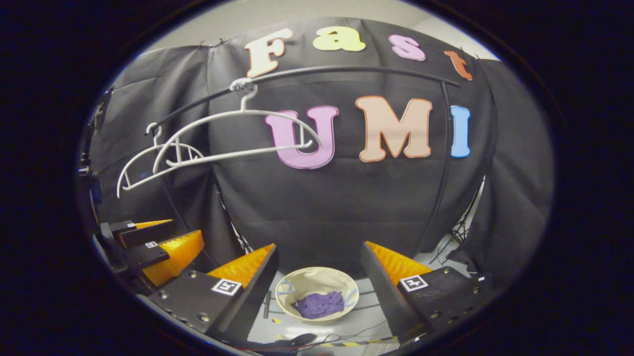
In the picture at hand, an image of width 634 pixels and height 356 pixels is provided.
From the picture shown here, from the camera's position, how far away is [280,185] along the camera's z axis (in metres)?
0.714

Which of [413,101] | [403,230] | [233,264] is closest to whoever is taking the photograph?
[233,264]

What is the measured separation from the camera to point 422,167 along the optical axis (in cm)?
62.0

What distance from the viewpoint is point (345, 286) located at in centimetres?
70.7

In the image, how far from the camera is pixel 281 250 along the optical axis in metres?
0.897

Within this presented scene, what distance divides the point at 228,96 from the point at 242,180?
486 mm

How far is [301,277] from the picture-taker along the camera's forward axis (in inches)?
28.35

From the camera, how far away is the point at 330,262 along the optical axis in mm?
920

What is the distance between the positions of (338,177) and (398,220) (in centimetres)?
43.3

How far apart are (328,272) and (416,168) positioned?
29.40 inches

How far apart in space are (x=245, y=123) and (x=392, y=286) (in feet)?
2.512

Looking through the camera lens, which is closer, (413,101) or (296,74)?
(296,74)

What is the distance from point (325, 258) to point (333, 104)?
38.12 inches

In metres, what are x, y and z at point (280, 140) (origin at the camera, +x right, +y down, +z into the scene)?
(-0.167, -0.208, 0.656)

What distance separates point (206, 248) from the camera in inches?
24.51

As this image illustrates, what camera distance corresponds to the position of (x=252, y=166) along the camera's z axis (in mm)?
680

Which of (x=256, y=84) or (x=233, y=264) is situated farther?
(x=256, y=84)

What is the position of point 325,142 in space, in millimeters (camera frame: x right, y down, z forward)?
(28, -184, 634)

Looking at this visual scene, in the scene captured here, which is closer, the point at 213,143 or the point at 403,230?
the point at 213,143

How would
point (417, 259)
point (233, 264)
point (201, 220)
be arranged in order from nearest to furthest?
1. point (233, 264)
2. point (201, 220)
3. point (417, 259)

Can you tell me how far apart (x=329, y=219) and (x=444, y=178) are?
0.645 metres

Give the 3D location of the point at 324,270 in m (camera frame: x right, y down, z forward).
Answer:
(0.034, 0.536, 0.725)

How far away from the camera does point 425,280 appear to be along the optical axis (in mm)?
63
